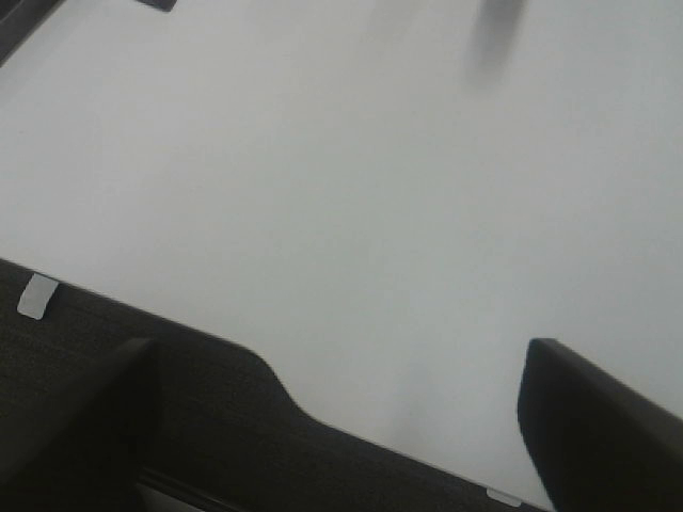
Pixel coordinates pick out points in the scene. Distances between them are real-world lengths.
### how far between the point at (609, 287) and the point at (241, 302)
Roughly 0.229 m.

### Distance from the point at (529, 257) to the point at (663, 34)?
Roughly 0.212 m.

### When you look at this picture and think about how far things are from the camera, which would you say is nearer, the point at (529, 257) or the point at (569, 470)?
The point at (569, 470).

### Guess how far the point at (663, 34) is from the lens.
Roughly 0.402 m.

### In this picture, how far from the camera is the point at (241, 302)?
Roughly 0.339 m.

### How much distance lies between the point at (569, 470) and the point at (464, 377), point to point?
Roughly 0.222 m.

